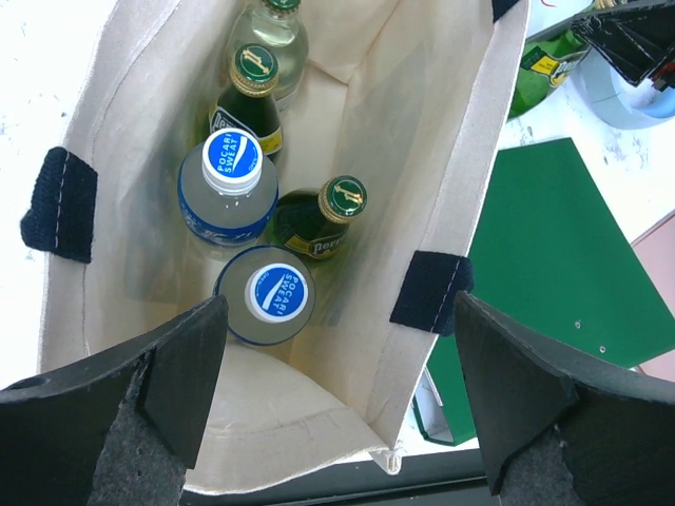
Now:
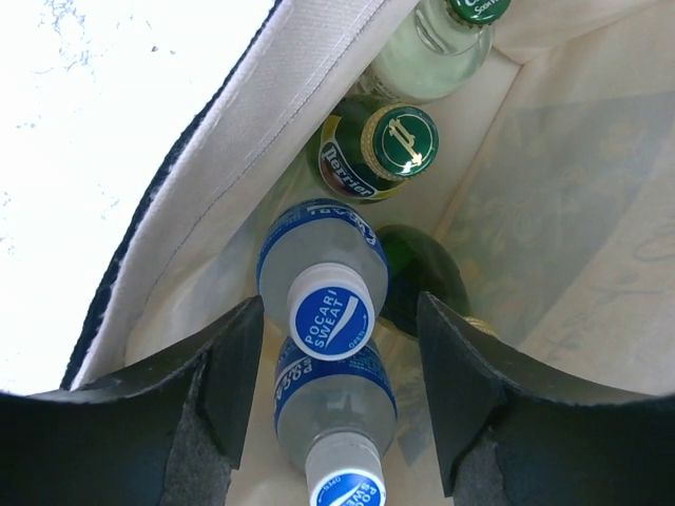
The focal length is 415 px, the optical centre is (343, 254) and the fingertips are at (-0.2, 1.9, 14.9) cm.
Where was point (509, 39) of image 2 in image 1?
[328, 56]
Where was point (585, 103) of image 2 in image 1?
[386, 77]
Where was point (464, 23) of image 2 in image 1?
[277, 10]
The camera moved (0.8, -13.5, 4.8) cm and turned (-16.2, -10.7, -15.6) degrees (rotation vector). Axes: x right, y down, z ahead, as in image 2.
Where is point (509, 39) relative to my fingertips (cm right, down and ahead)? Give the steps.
Match in image 1: (328, 56)
Lens distortion: small
Corrected for the turn = (328, 56) rotated by (16.2, 10.7, 15.6) degrees = (496, -107)
Shift in y = -107 − 39 = -146 px
Pixels from centre = -107 − 254 = -361 px
Depth = (focal length × move down − pixels from centre × move ahead) / shift = (415 × (-13.5) − (-361) × 4.8) / (-146) = (-5602.5 − (-1732.8)) / (-146) = -3869.7 / (-146) = 26.5 cm
Right of the camera ≈ 10.8 cm
Down from the camera ≈ -13.9 cm
From the fingertips = (right, down, depth) − fingertips = (10.8, -13.9, 26.5) − (-0.2, 1.9, 14.9) = (11.0, -15.8, 11.6) cm
Between the fingers? no
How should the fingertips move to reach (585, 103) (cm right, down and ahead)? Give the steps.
Match in image 1: (386, 77)
Lens distortion: small
Corrected for the turn = (386, 77) rotated by (16.2, 10.7, 15.6) degrees = (560, -64)
Shift in y = -64 − 103 = -167 px
Pixels from centre = -64 − 254 = -318 px
Depth = (focal length × move down − pixels from centre × move ahead) / shift = (415 × (-13.5) − (-318) × 4.8) / (-167) = (-5602.5 − (-1526.4)) / (-167) = -4076.1 / (-167) = 24.4 cm
Right of the camera ≈ 14.5 cm
Down from the camera ≈ -9.0 cm
From the fingertips = (right, down, depth) − fingertips = (14.5, -9.0, 24.4) − (-0.2, 1.9, 14.9) = (14.7, -10.9, 9.5) cm
Between the fingers? no
